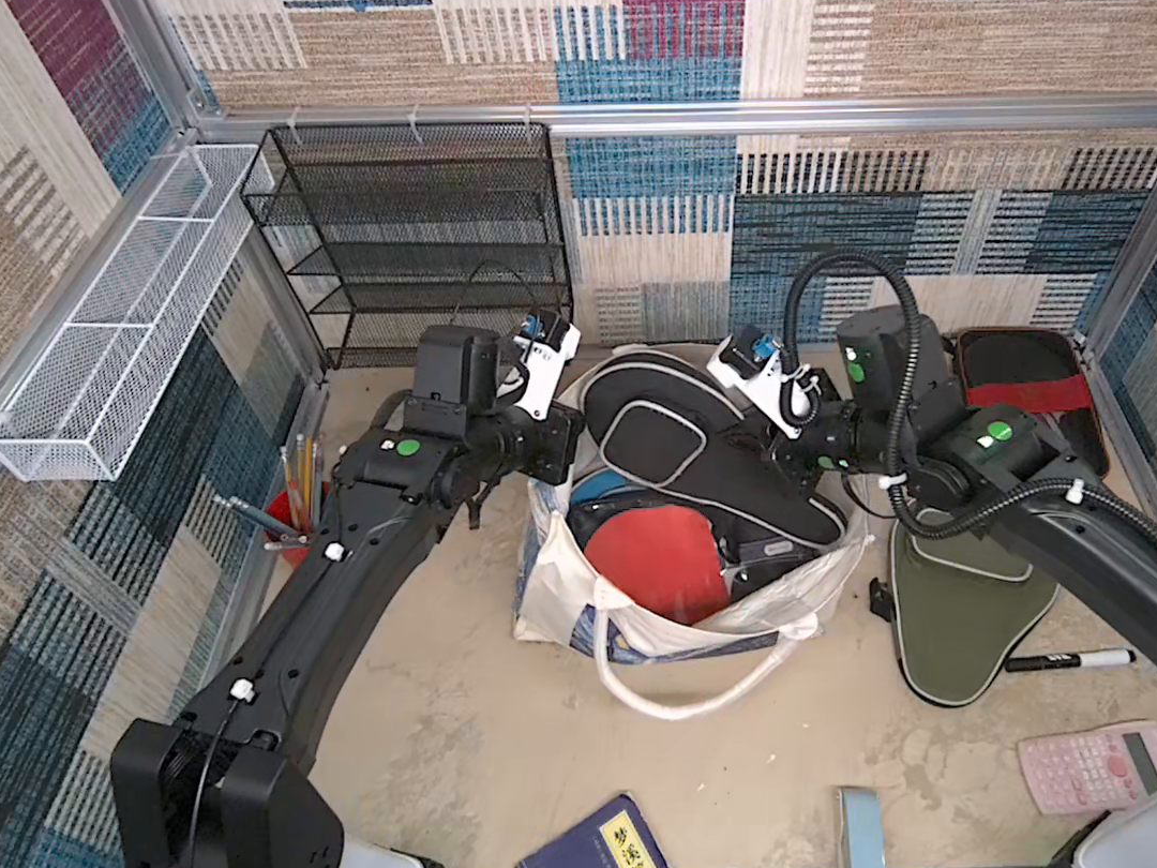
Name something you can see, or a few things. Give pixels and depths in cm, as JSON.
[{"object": "black wire mesh shelf", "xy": [445, 232], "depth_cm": 111.7}]
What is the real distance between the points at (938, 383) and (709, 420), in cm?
21.7
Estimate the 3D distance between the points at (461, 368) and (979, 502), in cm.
37.4
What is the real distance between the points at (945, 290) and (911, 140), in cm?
26.7
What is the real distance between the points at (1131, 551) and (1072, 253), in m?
0.80
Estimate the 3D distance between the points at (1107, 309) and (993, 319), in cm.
15.6
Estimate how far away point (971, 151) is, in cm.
102.9
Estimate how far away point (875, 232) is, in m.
1.12
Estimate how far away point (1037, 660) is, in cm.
91.0
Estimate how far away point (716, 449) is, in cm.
74.5
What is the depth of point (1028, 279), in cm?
118.9
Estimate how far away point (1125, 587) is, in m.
0.47
